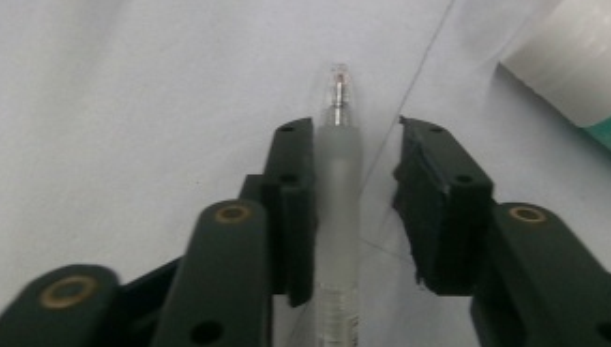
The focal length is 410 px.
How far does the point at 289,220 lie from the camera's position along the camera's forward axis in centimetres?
7.3

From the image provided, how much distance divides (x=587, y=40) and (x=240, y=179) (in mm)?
86

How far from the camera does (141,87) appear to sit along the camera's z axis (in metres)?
0.112

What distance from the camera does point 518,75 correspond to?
96mm

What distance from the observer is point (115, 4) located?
0.373 ft

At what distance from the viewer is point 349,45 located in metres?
0.109

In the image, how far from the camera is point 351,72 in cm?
10.8

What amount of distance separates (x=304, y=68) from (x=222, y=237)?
5.8cm

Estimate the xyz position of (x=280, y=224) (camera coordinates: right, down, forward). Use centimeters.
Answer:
(-0.5, 0.9, 7.5)

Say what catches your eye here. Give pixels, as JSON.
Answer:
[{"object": "clear pen", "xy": [336, 222]}]

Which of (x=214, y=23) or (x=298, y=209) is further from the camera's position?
(x=214, y=23)

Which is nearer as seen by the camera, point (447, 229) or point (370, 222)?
point (447, 229)

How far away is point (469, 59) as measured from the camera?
106mm

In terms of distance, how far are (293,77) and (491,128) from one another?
0.178 feet

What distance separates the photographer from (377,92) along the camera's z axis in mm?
108

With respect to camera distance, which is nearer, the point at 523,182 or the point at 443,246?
the point at 443,246

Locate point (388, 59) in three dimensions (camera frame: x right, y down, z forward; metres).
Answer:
(0.022, -0.030, 0.108)
